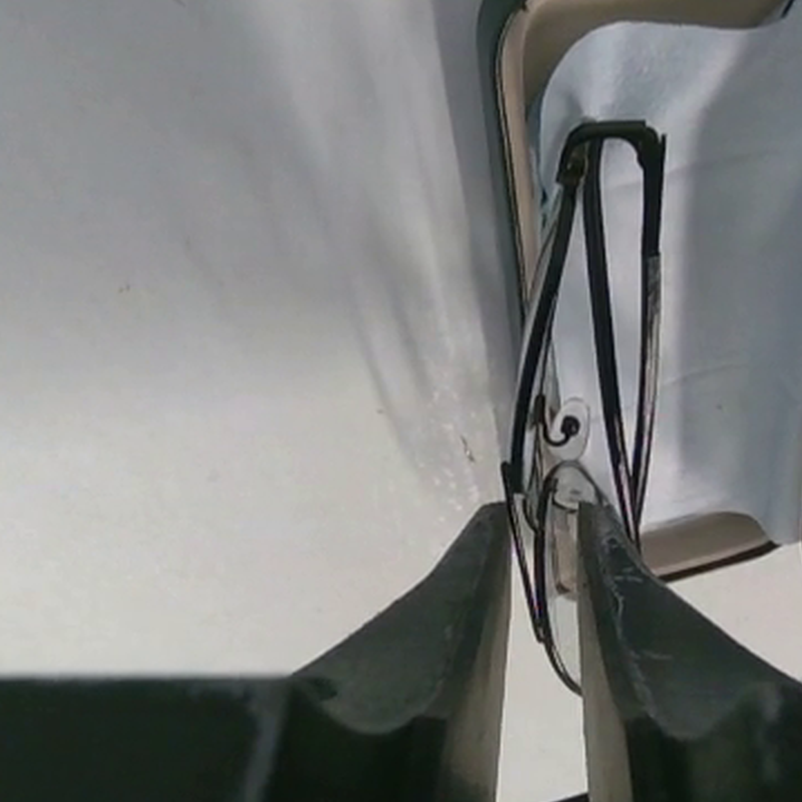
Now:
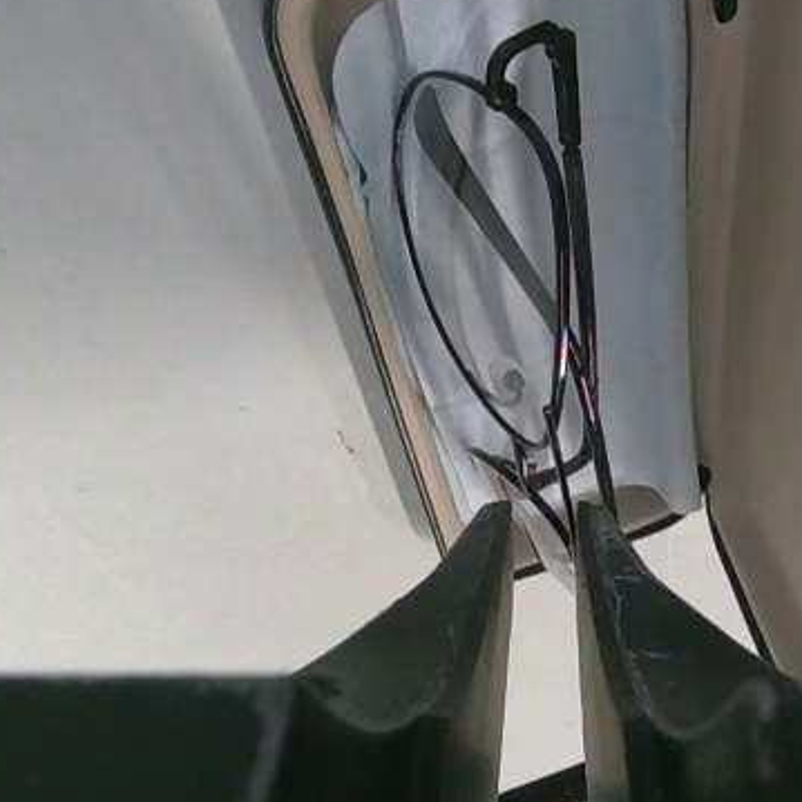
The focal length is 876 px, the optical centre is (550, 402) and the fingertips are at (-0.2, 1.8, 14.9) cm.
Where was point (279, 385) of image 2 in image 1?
[416, 391]
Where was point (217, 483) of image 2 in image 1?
[340, 481]
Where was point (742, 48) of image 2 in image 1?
out of view
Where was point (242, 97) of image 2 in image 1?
[440, 115]
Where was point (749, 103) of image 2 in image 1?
out of view
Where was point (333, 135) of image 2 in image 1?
[529, 154]
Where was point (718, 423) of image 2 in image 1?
out of view
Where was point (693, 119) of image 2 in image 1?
out of view
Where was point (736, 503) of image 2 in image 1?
out of view
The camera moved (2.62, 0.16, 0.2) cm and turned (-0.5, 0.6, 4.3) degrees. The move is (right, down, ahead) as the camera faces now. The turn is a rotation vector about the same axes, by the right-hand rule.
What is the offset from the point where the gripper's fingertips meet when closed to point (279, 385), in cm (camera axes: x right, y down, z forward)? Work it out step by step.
Same point in image 1: (416, 391)
Lens distortion: small
With the camera's turn undone = (416, 391) rotated by (0.5, -0.6, -4.3) degrees = (406, 394)
Shift in x = 406 - 279 = 127 px
Pixels from centre = 406 - 550 = -144 px
Depth = (focal length * move right - pixels from centre * move ahead) / shift = (876 * 2.62 - (-144) * 0.2) / 127 = (2295.12 - (-28.8)) / 127 = 2323.92 / 127 = 18.3 cm
Right of the camera = (x - centre x) * depth / focal length = (279 - 550) * 18.3 / 876 = -5.7 cm
Down from the camera = (y - centre y) * depth / focal length = (385 - 402) * 18.3 / 876 = -0.4 cm
Offset = (right, down, depth) - fingertips = (-5.7, -0.4, 18.3) - (-0.2, 1.8, 14.9) = (-5.5, -2.2, 3.4) cm
Between the fingers? no
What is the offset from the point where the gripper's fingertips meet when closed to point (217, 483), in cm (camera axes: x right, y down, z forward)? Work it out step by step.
Same point in image 1: (340, 481)
Lens distortion: small
With the camera's turn undone = (340, 481) rotated by (0.5, -0.6, -4.3) degrees = (337, 489)
Shift in x = 337 - 217 = 120 px
Pixels from centre = 337 - 550 = -213 px
Depth = (focal length * move right - pixels from centre * move ahead) / shift = (876 * 2.62 - (-213) * 0.2) / 120 = (2295.12 - (-42.6)) / 120 = 2337.72 / 120 = 19.5 cm
Right of the camera = (x - centre x) * depth / focal length = (217 - 550) * 19.5 / 876 = -7.4 cm
Down from the camera = (y - centre y) * depth / focal length = (483 - 402) * 19.5 / 876 = 1.8 cm
Offset = (right, down, depth) - fingertips = (-7.4, 1.8, 19.5) - (-0.2, 1.8, 14.9) = (-7.2, 0.0, 4.6) cm
Between the fingers? no
